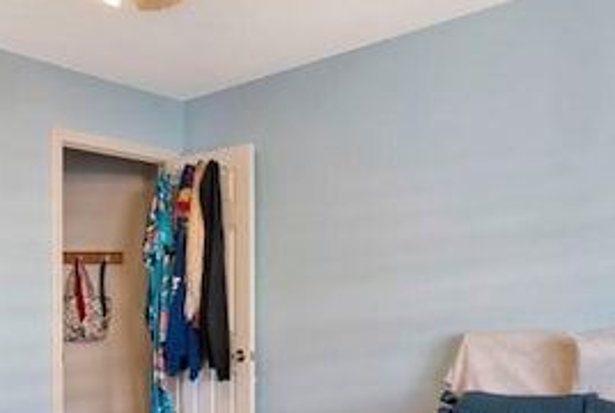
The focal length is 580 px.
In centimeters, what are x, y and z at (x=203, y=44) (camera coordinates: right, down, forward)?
(-52, -77, 301)

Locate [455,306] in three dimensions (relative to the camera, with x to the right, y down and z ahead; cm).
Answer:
(66, 46, 262)

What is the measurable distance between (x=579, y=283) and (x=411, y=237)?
2.51 ft

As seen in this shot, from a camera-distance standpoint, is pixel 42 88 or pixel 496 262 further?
pixel 42 88

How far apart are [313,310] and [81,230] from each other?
2.19 m

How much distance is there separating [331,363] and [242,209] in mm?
1016

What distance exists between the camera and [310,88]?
3296 mm

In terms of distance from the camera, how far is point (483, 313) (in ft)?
8.33

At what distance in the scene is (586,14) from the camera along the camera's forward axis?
2466mm

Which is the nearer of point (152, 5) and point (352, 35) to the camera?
point (152, 5)

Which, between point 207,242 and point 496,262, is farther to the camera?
point 207,242

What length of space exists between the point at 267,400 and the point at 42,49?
2.19 metres

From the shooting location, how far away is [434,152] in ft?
9.19

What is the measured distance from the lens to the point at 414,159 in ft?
9.39

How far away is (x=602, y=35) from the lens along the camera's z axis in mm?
2421

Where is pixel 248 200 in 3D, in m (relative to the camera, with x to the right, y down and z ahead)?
(-0.34, -0.01, 3.35)

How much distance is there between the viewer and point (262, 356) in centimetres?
328

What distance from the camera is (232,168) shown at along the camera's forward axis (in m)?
3.45

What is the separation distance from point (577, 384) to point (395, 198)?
118 centimetres

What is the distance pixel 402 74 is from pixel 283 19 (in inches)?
24.7

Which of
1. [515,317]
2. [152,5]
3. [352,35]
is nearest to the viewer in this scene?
[152,5]

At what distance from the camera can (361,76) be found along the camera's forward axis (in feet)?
10.2

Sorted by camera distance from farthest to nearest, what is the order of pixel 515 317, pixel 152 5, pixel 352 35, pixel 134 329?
pixel 134 329 > pixel 352 35 > pixel 515 317 > pixel 152 5
